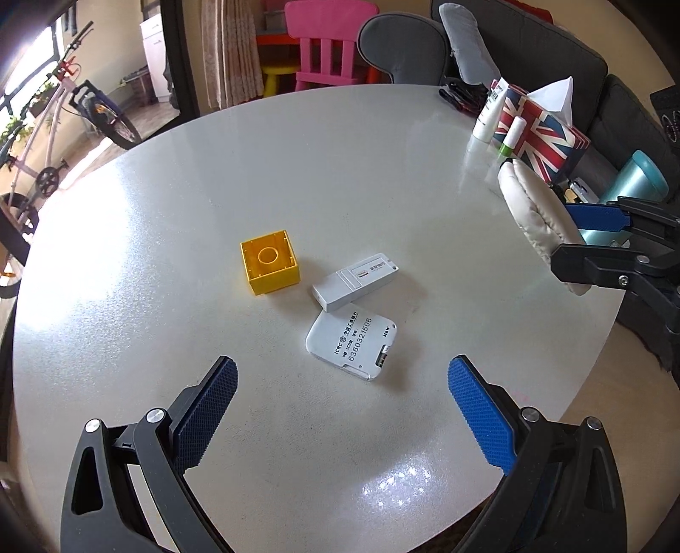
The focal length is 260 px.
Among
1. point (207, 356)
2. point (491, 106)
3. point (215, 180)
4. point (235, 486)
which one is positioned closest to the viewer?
point (235, 486)

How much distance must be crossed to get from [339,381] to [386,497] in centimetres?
7.9

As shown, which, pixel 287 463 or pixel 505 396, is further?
pixel 287 463

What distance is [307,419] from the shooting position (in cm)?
13.6

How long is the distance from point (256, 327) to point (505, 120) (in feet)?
1.399

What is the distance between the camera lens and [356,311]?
0.163 meters

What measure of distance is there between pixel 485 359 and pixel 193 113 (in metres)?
1.594

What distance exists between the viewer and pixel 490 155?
0.960 ft

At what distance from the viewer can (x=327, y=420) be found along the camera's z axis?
5.37 inches

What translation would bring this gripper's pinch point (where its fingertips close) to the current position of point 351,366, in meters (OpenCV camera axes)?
(0.005, 0.010, 0.016)

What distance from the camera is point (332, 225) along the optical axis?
20.3 centimetres

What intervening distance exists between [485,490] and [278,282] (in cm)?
19.9

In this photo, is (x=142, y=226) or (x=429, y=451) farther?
(x=142, y=226)

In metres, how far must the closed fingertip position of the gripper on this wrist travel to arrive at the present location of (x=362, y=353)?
0.022

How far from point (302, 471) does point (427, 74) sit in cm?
75.6

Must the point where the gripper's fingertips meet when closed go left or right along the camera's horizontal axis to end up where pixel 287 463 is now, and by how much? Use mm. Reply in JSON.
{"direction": "left", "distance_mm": 32}

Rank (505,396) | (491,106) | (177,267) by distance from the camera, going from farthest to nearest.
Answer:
(491,106)
(177,267)
(505,396)

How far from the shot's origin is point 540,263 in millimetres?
206

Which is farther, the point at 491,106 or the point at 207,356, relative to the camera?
the point at 491,106

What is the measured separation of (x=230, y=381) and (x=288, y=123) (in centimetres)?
31.4

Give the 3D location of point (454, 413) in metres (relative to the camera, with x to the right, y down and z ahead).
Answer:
(0.070, 0.079, 0.141)

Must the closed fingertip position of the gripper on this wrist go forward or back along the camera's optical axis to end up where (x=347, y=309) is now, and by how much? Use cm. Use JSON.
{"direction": "forward", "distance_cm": 3.4}

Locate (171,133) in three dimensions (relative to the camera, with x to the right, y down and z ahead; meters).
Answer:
(-0.261, -0.235, 0.279)

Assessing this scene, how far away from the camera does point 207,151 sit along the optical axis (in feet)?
0.822

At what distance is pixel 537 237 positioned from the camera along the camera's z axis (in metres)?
0.096

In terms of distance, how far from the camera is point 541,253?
0.101 m

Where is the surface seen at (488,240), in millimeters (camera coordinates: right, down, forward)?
(133, -44, 211)
